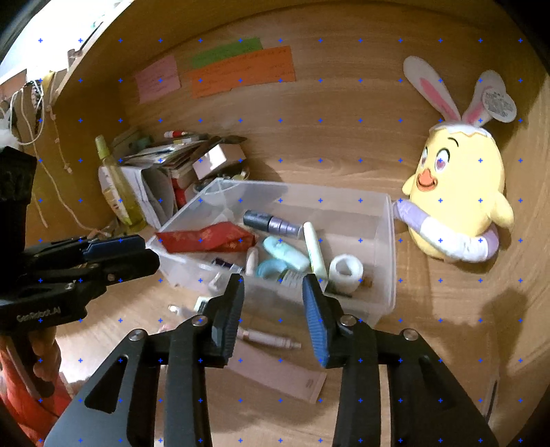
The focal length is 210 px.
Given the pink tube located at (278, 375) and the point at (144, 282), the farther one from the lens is the point at (144, 282).
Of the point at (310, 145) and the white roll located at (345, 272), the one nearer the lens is the white roll located at (345, 272).
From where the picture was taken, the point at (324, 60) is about 239 mm away.
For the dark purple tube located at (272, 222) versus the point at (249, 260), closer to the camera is the point at (249, 260).
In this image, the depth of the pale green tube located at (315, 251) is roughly 258 mm.
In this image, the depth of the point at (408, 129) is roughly 254 mm.
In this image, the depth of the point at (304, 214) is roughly 301 mm.
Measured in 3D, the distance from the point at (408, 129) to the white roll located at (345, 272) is 243 mm.
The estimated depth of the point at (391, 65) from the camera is 201 mm.
